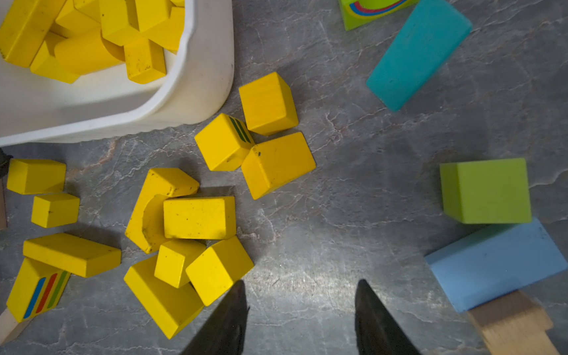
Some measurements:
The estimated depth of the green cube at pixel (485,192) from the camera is 107 mm.
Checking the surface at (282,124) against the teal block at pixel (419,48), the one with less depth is the teal block at pixel (419,48).
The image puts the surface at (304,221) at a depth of 171 mm.
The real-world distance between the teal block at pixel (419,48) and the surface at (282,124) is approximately 92 mm.
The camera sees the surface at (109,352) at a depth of 245 mm.
